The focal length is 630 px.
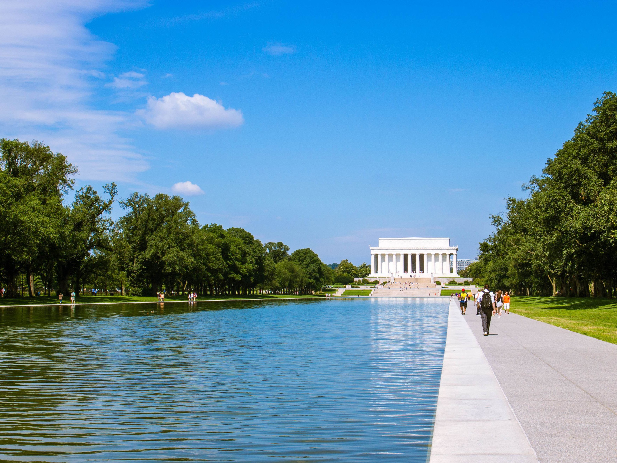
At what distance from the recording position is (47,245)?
62.2 meters

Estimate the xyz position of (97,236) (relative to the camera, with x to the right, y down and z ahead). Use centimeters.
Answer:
(-2305, 51, 7103)

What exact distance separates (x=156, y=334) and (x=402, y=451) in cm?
2076

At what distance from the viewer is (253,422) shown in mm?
9814

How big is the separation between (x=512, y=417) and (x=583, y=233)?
37.4 meters

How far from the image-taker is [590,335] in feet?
68.9

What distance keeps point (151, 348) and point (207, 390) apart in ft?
29.3

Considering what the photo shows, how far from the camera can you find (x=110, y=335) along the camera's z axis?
1032 inches

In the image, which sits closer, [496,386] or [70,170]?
[496,386]

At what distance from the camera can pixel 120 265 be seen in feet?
259

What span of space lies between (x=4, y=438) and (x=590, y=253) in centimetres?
4492

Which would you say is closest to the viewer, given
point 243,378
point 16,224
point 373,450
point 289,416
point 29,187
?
point 373,450

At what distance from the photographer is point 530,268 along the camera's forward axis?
69.2 metres

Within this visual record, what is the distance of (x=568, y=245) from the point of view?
43.7m

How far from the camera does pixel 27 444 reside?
8634 millimetres

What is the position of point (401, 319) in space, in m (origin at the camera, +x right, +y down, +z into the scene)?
(5.57, 5.27, 37.50)

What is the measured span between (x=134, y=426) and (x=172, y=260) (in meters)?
70.6

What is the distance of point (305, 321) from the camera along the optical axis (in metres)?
36.6

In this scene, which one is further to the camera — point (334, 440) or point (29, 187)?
point (29, 187)

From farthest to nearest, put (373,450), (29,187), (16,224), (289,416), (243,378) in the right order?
(29,187) > (16,224) > (243,378) > (289,416) > (373,450)

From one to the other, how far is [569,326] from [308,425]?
19.8 metres

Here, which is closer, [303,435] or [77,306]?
[303,435]

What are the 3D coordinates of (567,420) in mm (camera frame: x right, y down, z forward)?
(3281, 2389, 7843)
